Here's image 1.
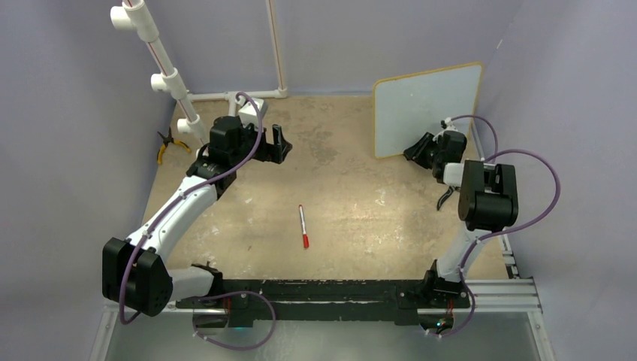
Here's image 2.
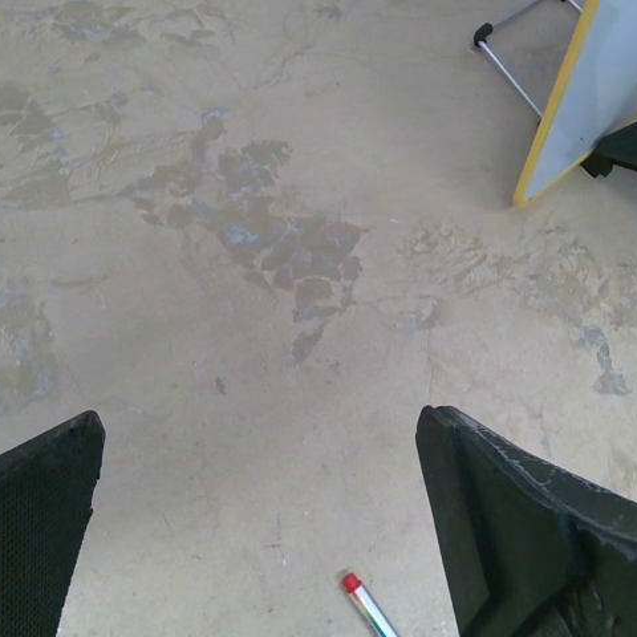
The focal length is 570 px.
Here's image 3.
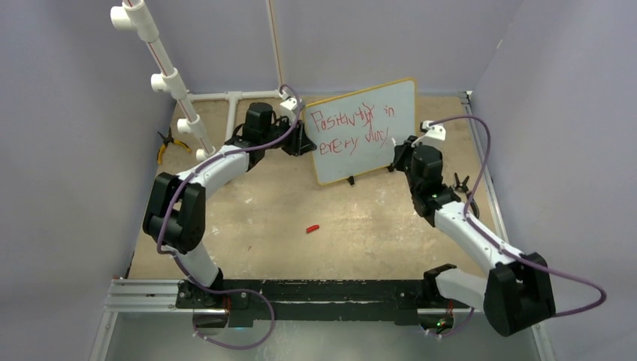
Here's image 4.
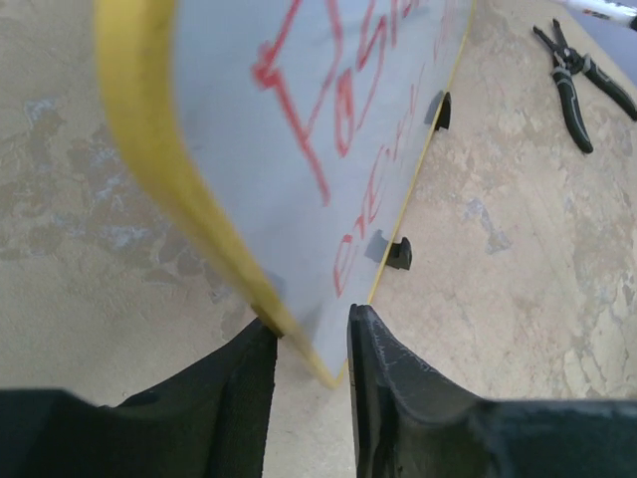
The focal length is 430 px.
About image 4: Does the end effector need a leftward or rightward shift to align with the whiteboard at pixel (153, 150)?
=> left
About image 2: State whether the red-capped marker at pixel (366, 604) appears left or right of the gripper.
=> right
